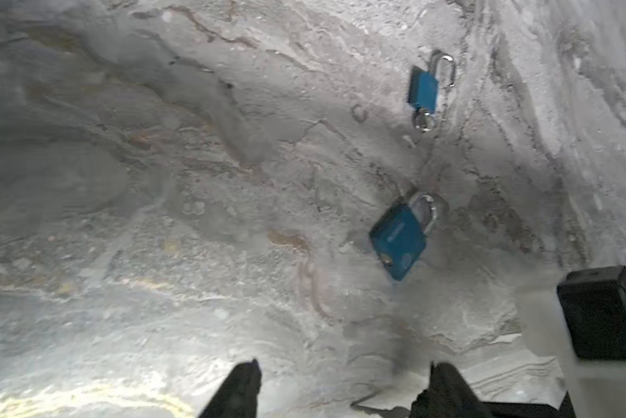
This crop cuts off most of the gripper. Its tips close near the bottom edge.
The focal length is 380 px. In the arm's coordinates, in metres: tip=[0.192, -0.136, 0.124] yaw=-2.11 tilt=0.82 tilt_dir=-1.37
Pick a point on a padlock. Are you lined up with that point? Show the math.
Padlock: pixel (396, 235)
Going straight down, the gripper lands at: (191, 291)
Gap right in the image ~ 0.129 m
Gap up in the image ~ 0.016 m
Image right, in the arm's axes = (cos(yaw), sin(yaw)) = (cos(-2.11), sin(-2.11)) = (-0.513, -0.858)
Image up, in the arm's axes = (-sin(yaw), cos(yaw)) = (0.858, -0.513)
Move = gap right * image right + gap up * image up = 0.129 * (-0.513, -0.858) + 0.016 * (0.858, -0.513) = (-0.052, -0.119) m
New position = tip + move = (0.192, -0.136) + (-0.052, -0.119) = (0.140, -0.255) m
Length of the move = sqrt((-0.052)**2 + (-0.119)**2) = 0.130 m
Lined up (within 0.02 m)? 0.130 >= 0.02, so no
